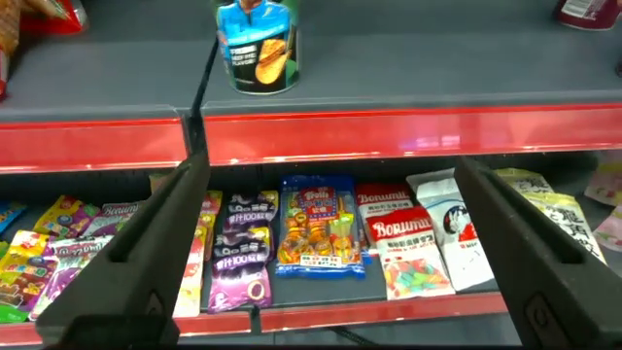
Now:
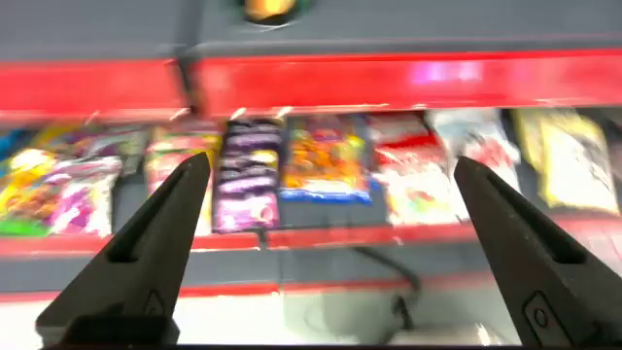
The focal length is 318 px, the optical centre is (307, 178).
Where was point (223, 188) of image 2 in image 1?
[215, 265]
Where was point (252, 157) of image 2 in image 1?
[246, 234]
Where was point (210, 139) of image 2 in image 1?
[206, 218]
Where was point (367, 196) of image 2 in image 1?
[362, 271]
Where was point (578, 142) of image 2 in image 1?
[560, 212]
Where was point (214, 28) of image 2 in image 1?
[218, 94]
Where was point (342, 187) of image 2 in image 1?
[336, 261]
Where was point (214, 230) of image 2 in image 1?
[203, 311]
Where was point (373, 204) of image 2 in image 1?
[368, 280]
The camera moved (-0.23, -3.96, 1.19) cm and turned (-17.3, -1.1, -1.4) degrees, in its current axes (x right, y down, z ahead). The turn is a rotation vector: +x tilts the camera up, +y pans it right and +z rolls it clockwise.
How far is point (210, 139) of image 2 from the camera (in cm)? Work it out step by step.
Same point in image 1: (206, 218)
Lens distortion: small
Without the rotation = (206, 218) rotated by (17.3, 1.1, 1.4) degrees = (212, 119)
Disparity in y = 119 − 139 = -20 px
Pixels from centre = 119 − 178 = -59 px
Depth = (focal length × move down − pixels from centre × move ahead) ÷ disparity = (318 × (-3.96) − (-59) × 1.19) ÷ (-20) = (-1259.28 − (-70.21)) ÷ (-20) = -1189.07 ÷ (-20) = 59.5 cm
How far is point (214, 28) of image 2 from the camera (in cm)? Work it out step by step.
Same point in image 1: (218, 94)
Lens distortion: small
Without the rotation = (218, 94) rotated by (17.3, 1.1, 1.4) degrees = (216, -23)
Disparity in y = -23 − 28 = -51 px
Pixels from centre = -23 − 178 = -201 px
Depth = (focal length × move down − pixels from centre × move ahead) ÷ disparity = (318 × (-3.96) − (-201) × 1.19) ÷ (-51) = (-1259.28 − (-239.19)) ÷ (-51) = -1020.09 ÷ (-51) = 20.0 cm
